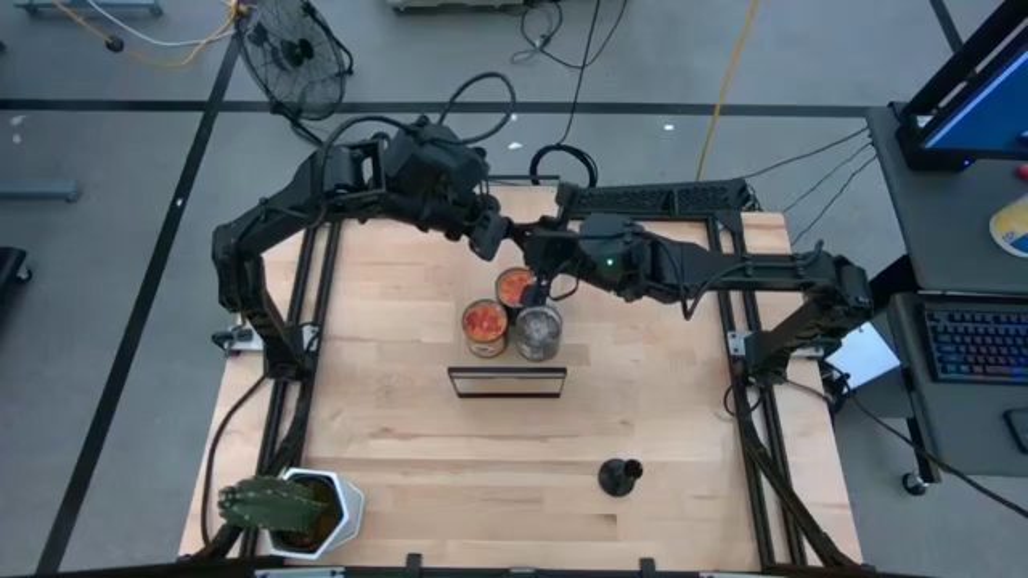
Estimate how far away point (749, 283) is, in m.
0.643
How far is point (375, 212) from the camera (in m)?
0.595
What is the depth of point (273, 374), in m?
0.943
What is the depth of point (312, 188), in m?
0.546
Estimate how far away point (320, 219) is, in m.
0.572
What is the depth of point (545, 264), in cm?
63.8
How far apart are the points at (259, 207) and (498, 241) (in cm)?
28.4
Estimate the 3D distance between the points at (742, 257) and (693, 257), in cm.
6.4
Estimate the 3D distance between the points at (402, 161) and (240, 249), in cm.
23.5
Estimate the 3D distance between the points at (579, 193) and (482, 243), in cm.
16.1
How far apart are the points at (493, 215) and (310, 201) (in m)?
0.201
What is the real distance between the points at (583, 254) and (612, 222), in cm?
8.2
